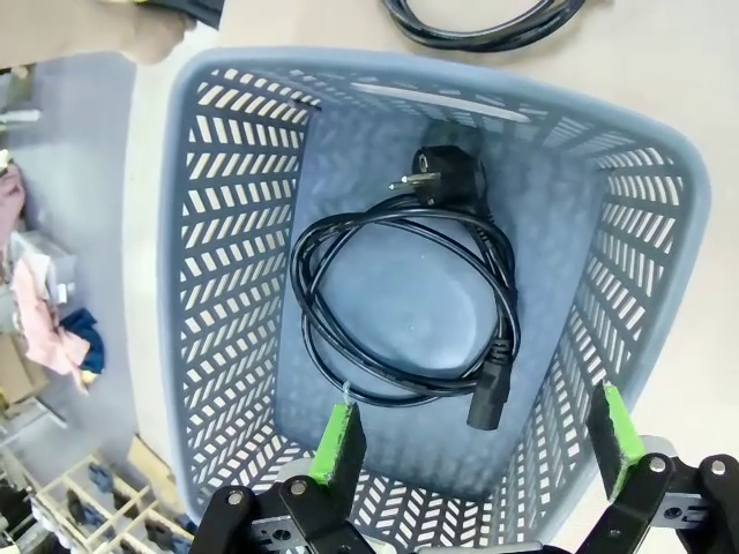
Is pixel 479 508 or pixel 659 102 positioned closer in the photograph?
pixel 659 102

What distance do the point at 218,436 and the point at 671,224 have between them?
29.6cm

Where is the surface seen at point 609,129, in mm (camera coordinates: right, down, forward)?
(85, -55, 125)

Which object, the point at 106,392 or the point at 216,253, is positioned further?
the point at 106,392

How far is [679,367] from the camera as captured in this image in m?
0.239

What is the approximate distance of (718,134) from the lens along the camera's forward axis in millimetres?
191

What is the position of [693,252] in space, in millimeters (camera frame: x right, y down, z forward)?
(111, -11, 114)

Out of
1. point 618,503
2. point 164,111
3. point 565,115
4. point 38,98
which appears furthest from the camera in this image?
point 38,98

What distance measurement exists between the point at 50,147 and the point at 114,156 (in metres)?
0.600

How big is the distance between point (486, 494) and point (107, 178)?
5.918 ft

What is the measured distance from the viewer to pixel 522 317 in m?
0.260

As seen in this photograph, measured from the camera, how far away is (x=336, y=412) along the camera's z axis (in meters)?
0.127

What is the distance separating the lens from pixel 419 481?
0.324 m

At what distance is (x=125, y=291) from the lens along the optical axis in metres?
1.620

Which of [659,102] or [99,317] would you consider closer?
[659,102]

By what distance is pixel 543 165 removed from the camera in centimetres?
23.1

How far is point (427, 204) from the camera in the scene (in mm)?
230

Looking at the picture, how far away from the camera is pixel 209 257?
218 millimetres

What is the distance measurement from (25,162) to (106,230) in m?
0.889

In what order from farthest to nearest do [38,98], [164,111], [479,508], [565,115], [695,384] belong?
[38,98], [164,111], [479,508], [695,384], [565,115]

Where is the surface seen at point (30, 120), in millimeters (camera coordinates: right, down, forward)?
(-1848, -886, 1599)

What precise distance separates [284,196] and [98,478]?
102.70 inches

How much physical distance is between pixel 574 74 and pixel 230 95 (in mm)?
201
